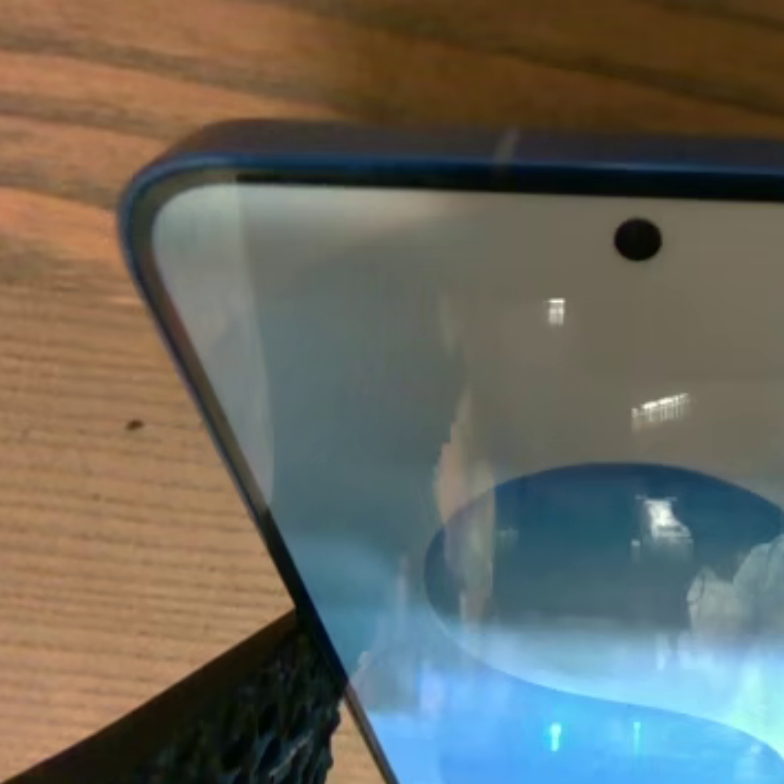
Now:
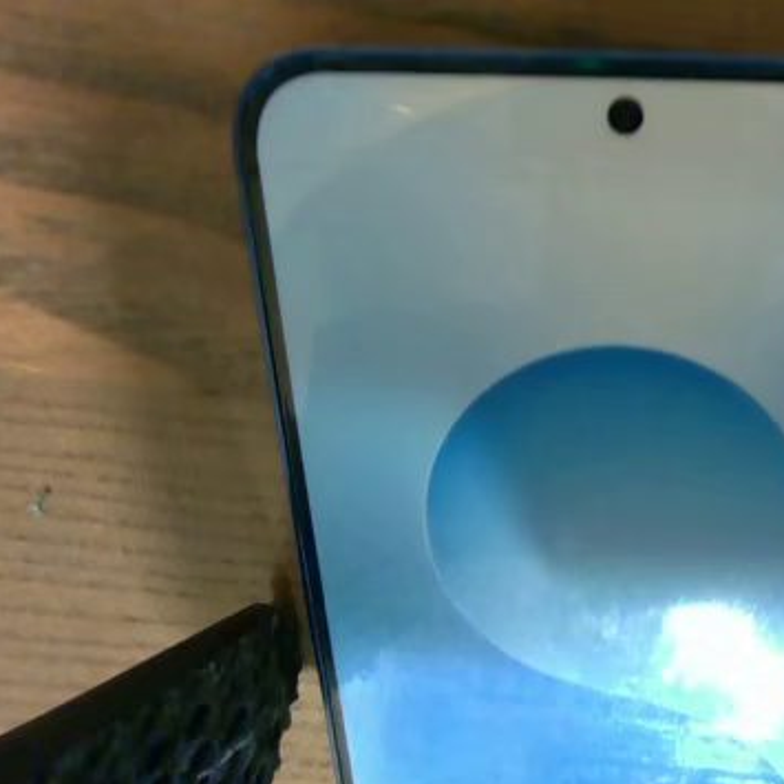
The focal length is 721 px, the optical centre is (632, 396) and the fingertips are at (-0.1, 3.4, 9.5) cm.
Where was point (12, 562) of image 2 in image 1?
[172, 446]
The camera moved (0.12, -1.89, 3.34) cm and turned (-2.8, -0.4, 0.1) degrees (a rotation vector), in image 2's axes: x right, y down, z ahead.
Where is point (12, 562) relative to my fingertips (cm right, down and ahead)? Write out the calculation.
In image 1: (172, 446)
Lens distortion: small
Without the rotation = (172, 446) rotated by (2.8, 0.4, -0.1) degrees = (180, 411)
Parallax in x = 180 - 12 = 168 px
Pixels from centre = 180 - 632 = -452 px
Depth = (focal length * move right - pixels from centre * move ahead) / parallax = (721 * 0.12 - (-452) * 3.34) / 168 = (86.52 - (-1509.68)) / 168 = 1596.2 / 168 = 9.5 cm
Right of the camera = (x - centre x) * depth / focal length = (12 - 632) * 9.5 / 721 = -8.2 cm
Down from the camera = (y - centre y) * depth / focal length = (562 - 396) * 9.5 / 721 = 2.2 cm
From the fingertips = (right, down, depth) - fingertips = (-8.2, 2.2, 9.5) - (-0.1, 3.4, 9.5) = (-8.1, -1.2, 0.0) cm
Between the fingers? no
